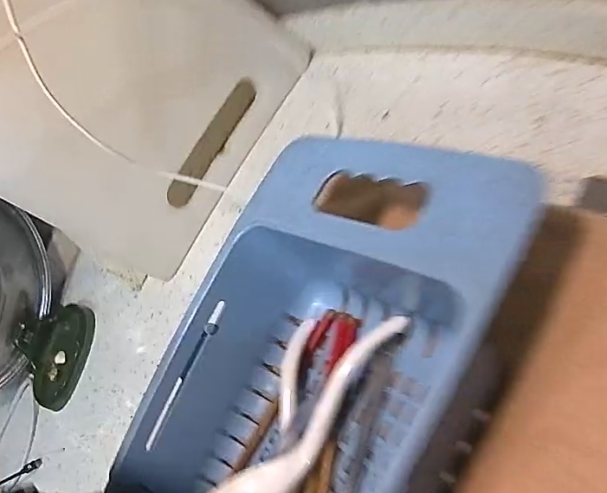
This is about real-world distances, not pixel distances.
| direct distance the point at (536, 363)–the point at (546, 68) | 22.1 cm |
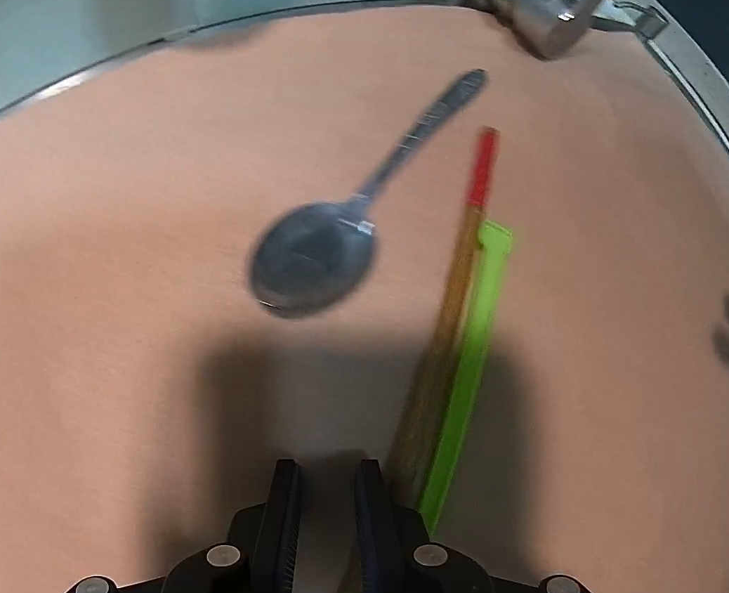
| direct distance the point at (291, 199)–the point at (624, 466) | 16.0 cm |
